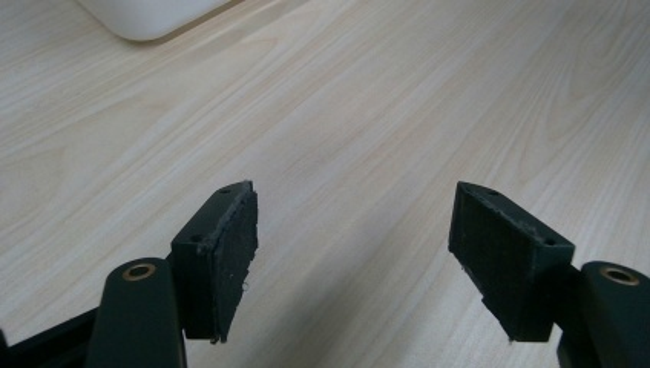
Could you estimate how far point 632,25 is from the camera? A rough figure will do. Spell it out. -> twenty-five centimetres
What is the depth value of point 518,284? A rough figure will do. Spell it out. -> seven centimetres
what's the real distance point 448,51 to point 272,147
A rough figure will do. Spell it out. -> fourteen centimetres
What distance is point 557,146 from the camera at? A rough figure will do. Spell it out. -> nineteen centimetres
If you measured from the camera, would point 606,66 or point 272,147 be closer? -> point 272,147
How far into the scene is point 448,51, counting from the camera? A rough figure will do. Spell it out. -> twenty-two centimetres
